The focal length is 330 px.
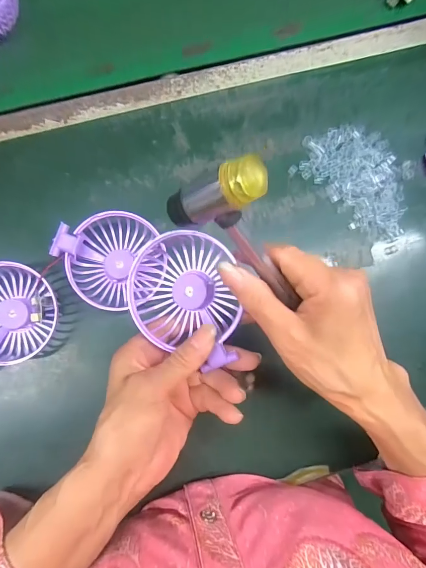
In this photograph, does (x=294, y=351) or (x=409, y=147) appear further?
(x=409, y=147)

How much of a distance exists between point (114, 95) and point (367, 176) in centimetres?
27.6

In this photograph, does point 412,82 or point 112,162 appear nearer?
point 112,162

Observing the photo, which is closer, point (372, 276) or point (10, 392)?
point (10, 392)

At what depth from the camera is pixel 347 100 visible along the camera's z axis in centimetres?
39.0

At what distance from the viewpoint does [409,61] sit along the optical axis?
0.407 meters

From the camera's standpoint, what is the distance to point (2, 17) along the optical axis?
340 mm

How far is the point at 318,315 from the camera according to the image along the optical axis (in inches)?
7.86

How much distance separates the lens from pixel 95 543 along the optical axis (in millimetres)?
212

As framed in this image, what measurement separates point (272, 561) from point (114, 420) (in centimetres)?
14.4

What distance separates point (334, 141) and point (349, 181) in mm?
46

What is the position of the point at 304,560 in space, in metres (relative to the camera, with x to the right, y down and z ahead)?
(0.060, 0.181, 0.205)

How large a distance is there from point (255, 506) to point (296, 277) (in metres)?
0.189

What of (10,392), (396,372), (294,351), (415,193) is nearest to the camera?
(294,351)

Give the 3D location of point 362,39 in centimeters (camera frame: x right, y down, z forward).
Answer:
(16.4, -26.8, 40.5)

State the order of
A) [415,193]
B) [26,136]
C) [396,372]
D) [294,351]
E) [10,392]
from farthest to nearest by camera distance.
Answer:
[415,193]
[26,136]
[10,392]
[396,372]
[294,351]

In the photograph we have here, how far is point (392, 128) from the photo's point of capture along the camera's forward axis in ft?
1.278

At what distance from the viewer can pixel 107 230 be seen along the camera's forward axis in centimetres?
32.1

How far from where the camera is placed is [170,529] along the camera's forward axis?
9.42 inches

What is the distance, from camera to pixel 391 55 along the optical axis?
405mm

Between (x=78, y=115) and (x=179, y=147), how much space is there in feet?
0.351

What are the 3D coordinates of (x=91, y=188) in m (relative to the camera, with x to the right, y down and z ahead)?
(-0.122, -0.094, 0.334)

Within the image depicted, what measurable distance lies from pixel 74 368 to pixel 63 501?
134mm
